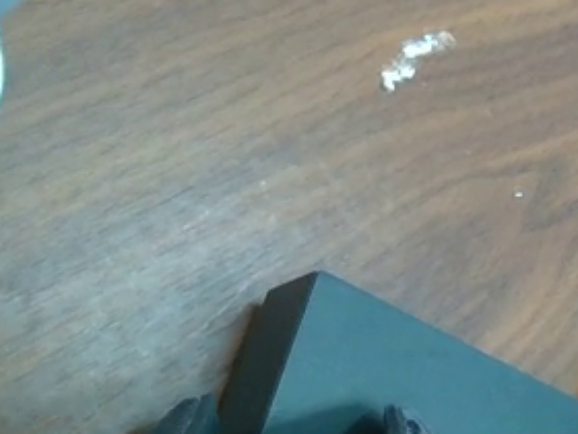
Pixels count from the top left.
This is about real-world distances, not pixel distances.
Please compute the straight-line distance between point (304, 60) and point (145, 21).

Somewhere around 38mm.

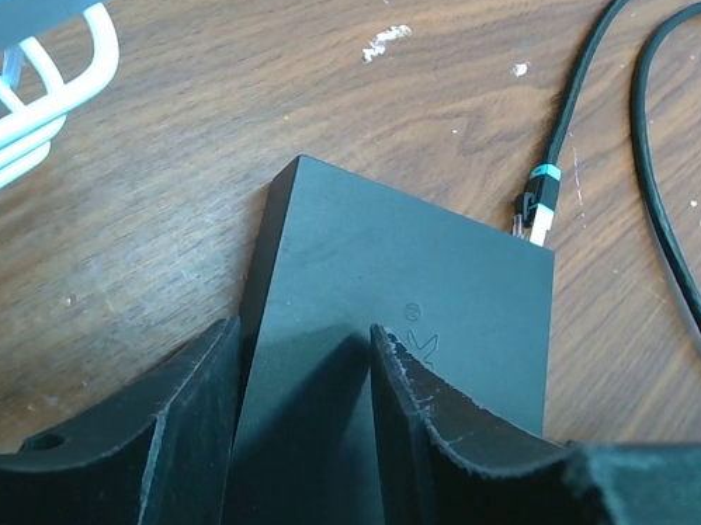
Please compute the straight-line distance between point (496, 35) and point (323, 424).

Somewhere around 184mm.

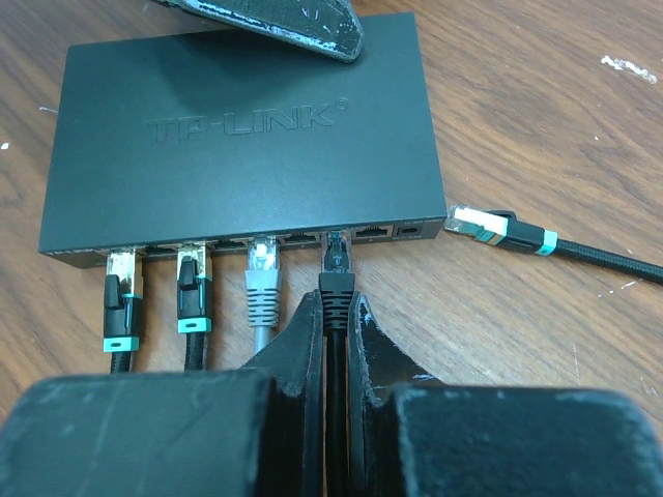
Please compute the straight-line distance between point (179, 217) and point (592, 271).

Somewhere around 169mm.

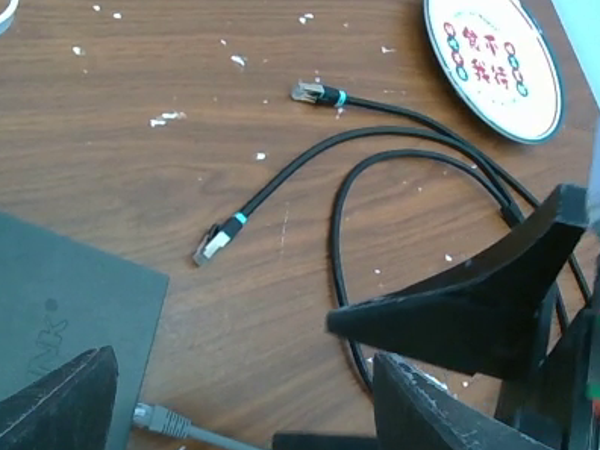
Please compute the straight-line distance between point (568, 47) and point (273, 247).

Somewhere around 551mm.

